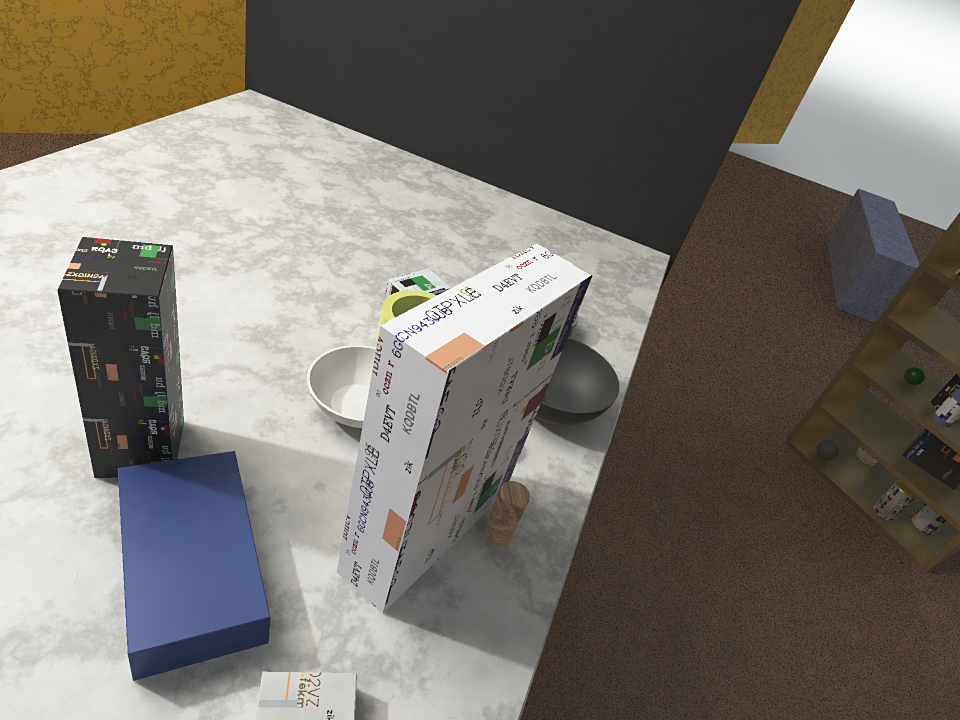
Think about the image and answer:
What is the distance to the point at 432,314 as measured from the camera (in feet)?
1.440

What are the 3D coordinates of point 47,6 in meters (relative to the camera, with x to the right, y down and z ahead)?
(-1.556, -1.272, 2.368)

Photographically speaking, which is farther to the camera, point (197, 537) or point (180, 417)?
point (180, 417)

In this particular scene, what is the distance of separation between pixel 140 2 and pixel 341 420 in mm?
2563

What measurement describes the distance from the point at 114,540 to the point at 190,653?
138 millimetres

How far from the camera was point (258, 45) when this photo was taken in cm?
133.4

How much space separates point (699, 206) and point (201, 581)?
3.341ft

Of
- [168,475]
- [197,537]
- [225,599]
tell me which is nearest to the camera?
[225,599]

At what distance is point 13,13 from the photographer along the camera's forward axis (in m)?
2.333

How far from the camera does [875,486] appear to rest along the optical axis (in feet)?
6.950

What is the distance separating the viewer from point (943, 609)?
5.927 ft

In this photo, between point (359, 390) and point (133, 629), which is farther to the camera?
point (359, 390)

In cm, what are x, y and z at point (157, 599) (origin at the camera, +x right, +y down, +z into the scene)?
(-24.3, 18.0, 49.5)

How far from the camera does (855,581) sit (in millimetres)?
1809

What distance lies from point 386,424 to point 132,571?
0.240 m

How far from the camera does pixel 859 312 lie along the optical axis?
3063mm

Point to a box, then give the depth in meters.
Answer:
[124, 351], 0.523 meters

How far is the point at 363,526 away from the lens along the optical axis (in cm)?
53.1
